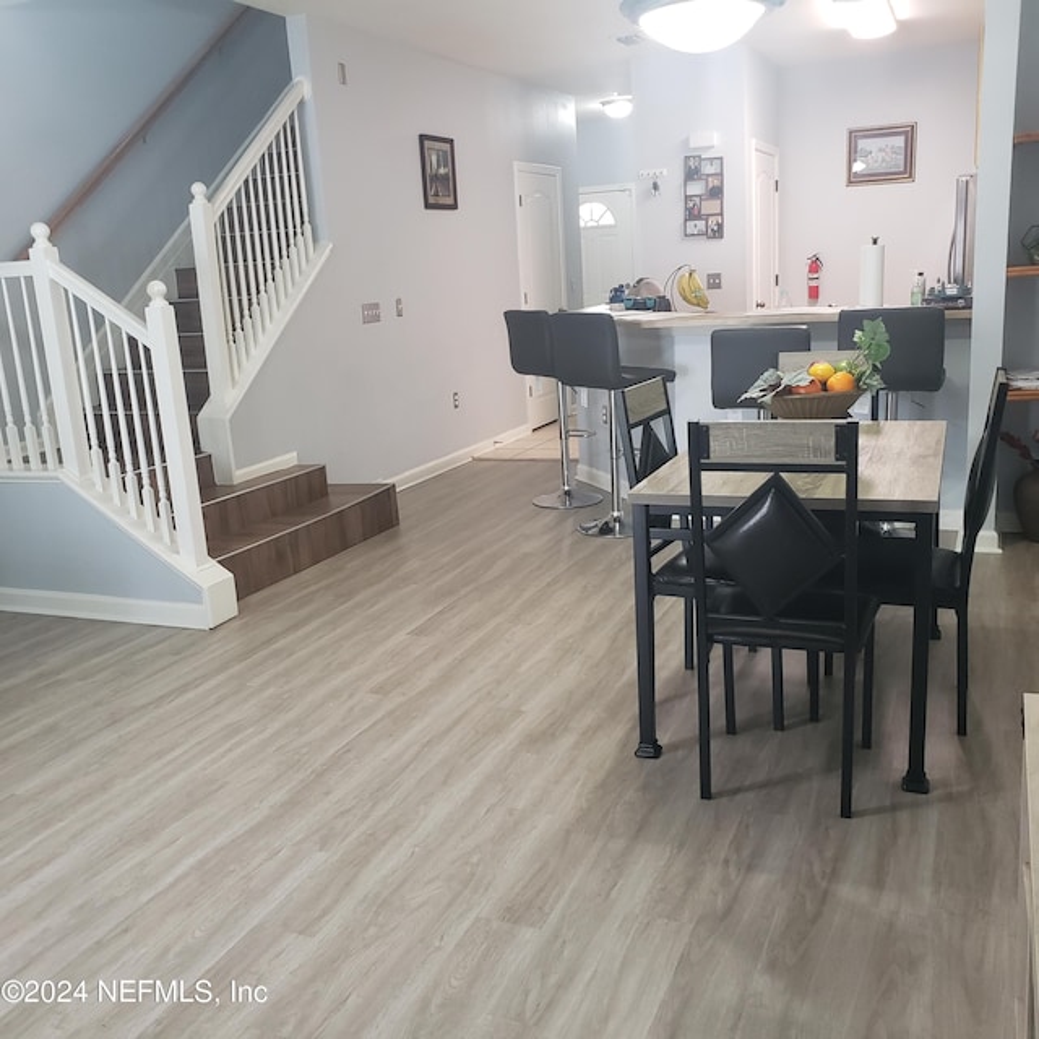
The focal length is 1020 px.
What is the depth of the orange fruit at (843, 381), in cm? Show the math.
Edge pixels: (825, 383), (856, 383)
Actual span ≈ 9.4 cm
Span in the image = 856 - 825 = 31 px
Distance = focal length * actual span / span in the image = 1020 * 9.4 / 31 = 309.3 cm
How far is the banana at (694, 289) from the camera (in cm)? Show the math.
Edge pixels: (682, 268), (704, 311)
Actual span ≈ 26.2 cm
Span in the image = sqrt((704 - 682)^2 + (311 - 268)^2) = 48 px
Distance = focal length * actual span / span in the image = 1020 * 26.2 / 48 = 556.8 cm
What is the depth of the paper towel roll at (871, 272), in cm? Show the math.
Edge pixels: (872, 237), (871, 307)
Actual span ≈ 34.6 cm
Span in the image = sqrt((872 - 871)^2 + (307 - 237)^2) = 70 px
Distance = focal length * actual span / span in the image = 1020 * 34.6 / 70 = 504.2 cm
